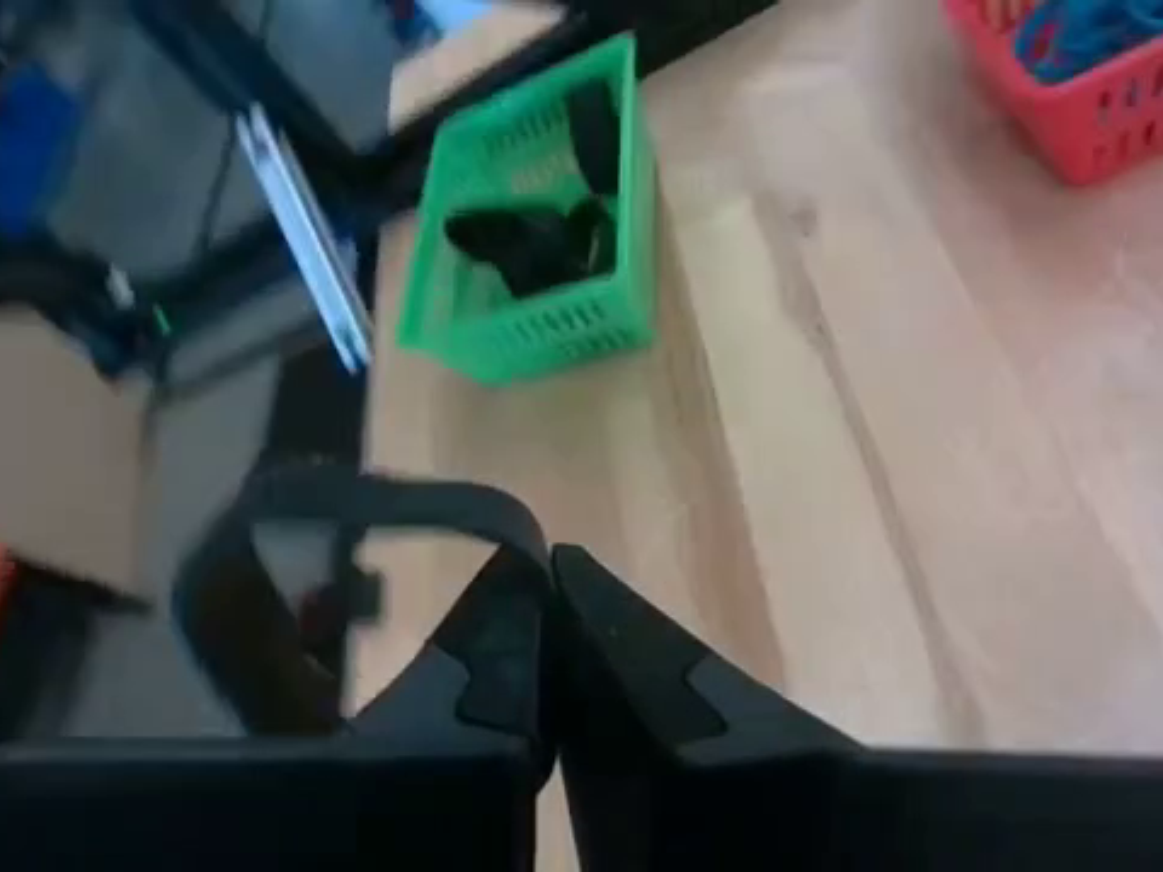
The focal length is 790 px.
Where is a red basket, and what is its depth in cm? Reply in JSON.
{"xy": [1115, 117], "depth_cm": 24.3}
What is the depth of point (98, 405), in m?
2.374
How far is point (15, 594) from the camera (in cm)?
194.1
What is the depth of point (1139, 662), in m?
0.203
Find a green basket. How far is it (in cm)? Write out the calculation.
Location: (502, 158)
Edges: (420, 206), (652, 211)
Size in the image = sqrt((652 - 420)^2 + (211 - 206)^2) = 232 px
Real size ≈ 11.8 cm
Distance = focal length * real size / size in the image = 790 * 11.8 / 232 = 40.2 cm
